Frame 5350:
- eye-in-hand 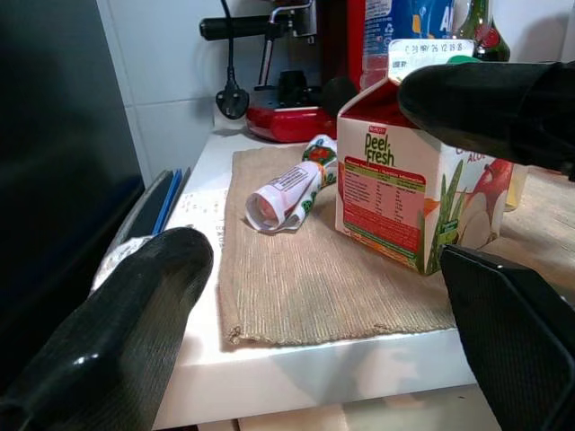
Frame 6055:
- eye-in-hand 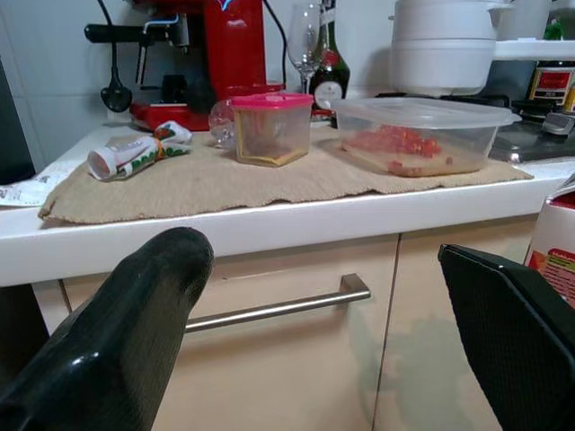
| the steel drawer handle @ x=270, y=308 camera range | 297mm |
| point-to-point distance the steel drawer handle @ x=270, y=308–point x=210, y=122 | 263mm |
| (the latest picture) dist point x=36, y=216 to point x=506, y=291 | 286mm |
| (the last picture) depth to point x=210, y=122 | 455mm |
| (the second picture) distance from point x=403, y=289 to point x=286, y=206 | 163mm |
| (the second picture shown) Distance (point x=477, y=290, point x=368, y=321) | 298mm |
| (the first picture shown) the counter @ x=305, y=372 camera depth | 144mm |
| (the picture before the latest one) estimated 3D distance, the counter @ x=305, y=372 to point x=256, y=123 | 397mm |
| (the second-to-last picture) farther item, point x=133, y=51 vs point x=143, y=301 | point x=133, y=51 |
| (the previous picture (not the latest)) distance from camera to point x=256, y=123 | 491mm |
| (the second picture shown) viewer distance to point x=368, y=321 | 367mm |
